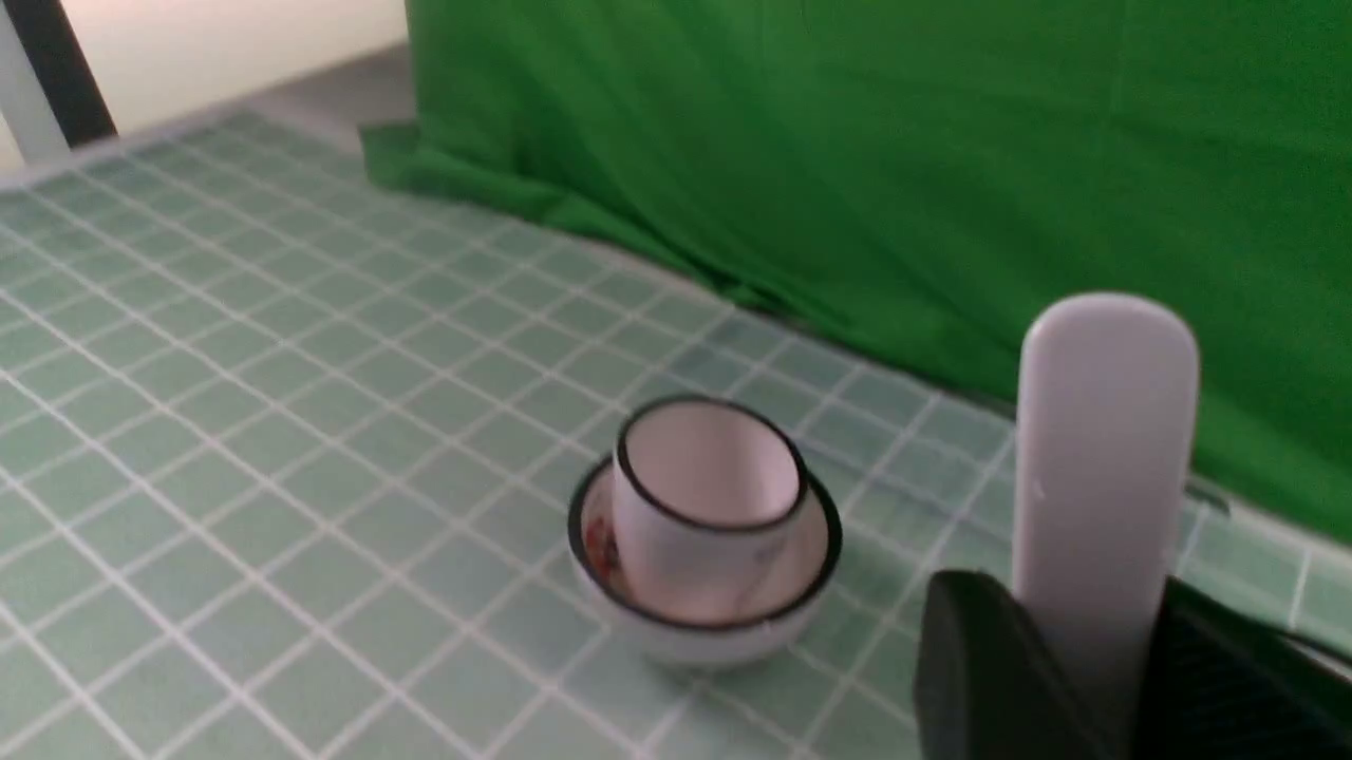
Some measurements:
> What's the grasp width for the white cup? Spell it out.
seven centimetres
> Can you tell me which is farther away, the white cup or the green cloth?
the green cloth
